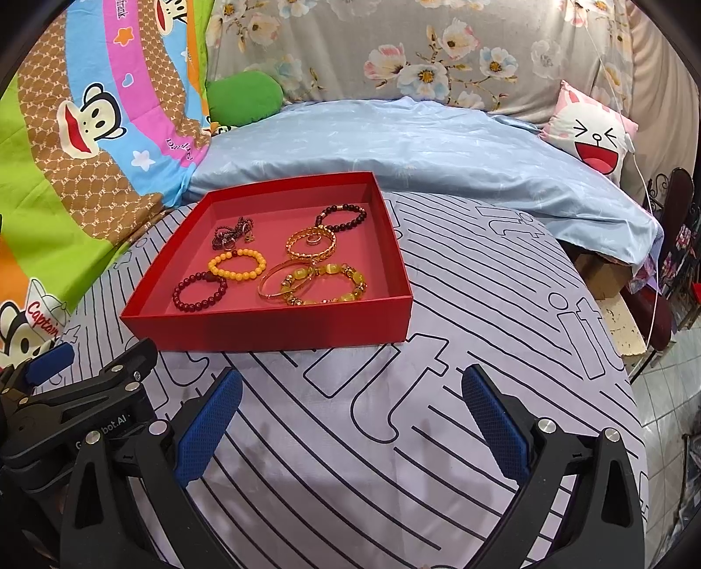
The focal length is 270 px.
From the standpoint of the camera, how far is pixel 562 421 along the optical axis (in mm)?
139

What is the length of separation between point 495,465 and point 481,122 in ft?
3.430

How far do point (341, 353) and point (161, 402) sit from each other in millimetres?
159

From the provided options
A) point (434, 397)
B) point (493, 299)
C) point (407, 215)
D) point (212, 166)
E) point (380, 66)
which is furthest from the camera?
point (380, 66)

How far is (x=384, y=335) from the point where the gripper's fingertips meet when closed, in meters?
0.070

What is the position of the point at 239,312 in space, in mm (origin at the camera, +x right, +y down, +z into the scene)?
(-74, 12, 167)

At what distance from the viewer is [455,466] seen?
0.136 meters

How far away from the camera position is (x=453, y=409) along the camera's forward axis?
0.164 metres

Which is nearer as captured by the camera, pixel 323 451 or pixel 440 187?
pixel 323 451

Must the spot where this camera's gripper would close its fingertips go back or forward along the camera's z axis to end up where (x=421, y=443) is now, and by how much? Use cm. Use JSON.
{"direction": "forward", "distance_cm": 2.1}

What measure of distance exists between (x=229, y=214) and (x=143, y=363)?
0.298 m

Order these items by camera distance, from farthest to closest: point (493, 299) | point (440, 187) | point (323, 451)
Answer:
point (440, 187), point (493, 299), point (323, 451)

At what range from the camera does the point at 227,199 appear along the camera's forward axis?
346 millimetres

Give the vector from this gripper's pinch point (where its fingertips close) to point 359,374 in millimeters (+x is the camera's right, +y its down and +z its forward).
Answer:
(4, 21, 60)

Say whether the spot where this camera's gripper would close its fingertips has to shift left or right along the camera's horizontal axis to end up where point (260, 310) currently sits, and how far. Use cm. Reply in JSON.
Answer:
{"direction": "left", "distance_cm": 6.0}

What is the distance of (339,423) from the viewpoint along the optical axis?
164mm

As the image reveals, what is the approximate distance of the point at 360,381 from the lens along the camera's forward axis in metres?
0.185

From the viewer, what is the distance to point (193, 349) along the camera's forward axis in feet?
0.659

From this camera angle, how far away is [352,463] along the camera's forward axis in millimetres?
145

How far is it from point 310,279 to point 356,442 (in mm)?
148

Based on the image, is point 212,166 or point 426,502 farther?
point 212,166

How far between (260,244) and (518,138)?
0.915 metres

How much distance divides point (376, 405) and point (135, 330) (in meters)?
0.210

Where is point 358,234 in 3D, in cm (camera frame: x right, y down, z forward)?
(0.8, -7.0, 31.3)

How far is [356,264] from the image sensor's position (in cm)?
27.5

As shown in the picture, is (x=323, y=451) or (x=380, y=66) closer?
(x=323, y=451)

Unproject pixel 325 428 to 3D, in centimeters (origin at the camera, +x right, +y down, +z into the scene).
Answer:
(-1.7, 8.7, 16.2)
